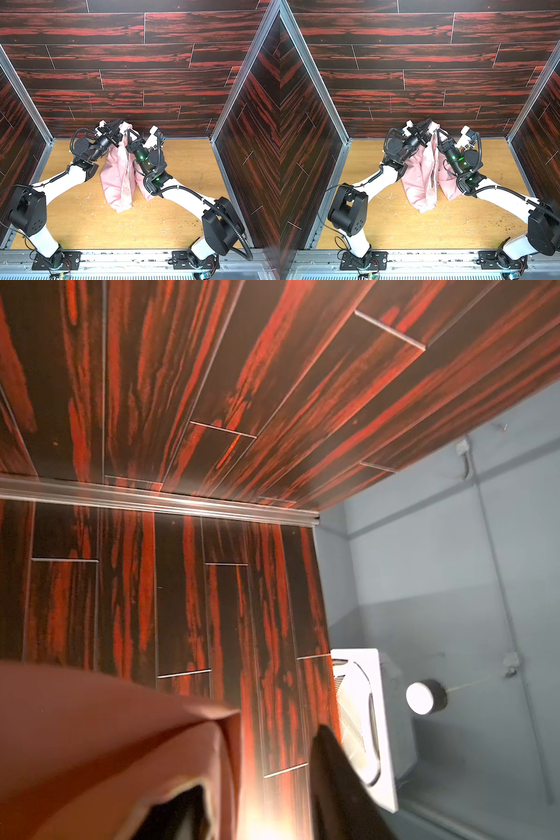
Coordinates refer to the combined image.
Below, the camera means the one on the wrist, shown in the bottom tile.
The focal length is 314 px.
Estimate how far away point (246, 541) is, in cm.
81.0
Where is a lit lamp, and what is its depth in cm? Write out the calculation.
Location: (424, 696)
Endpoints: (408, 702), (445, 691)
Span in the image = √((445 − 408)² + (702 − 691)²) = 39 px
Actual span ≈ 21.8 cm
Distance = focal length × actual span ÷ span in the image = 314 × 21.8 ÷ 39 = 175.5 cm
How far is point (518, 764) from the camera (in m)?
2.208
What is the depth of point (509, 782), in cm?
225.4
